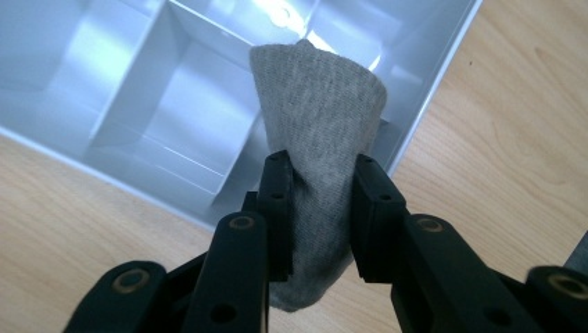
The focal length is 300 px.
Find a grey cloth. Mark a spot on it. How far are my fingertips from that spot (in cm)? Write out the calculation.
Where the fingertips would meet: pixel (317, 189), depth ≈ 11.2 cm
Grey cloth: pixel (321, 93), depth ≈ 8.7 cm
Ahead = object depth - fingertip depth = 8.7 - 11.2 = -2.5 cm
Right of the fingertips ≈ -0.1 cm
Down from the fingertips ≈ -2.9 cm
Distance = √(ahead² + right² + down²) = √((-2.5)² + (-0.1)² + (-2.9)²) = 3.8 cm
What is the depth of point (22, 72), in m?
0.172
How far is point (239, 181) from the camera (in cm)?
19.5
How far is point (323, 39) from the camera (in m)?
0.197
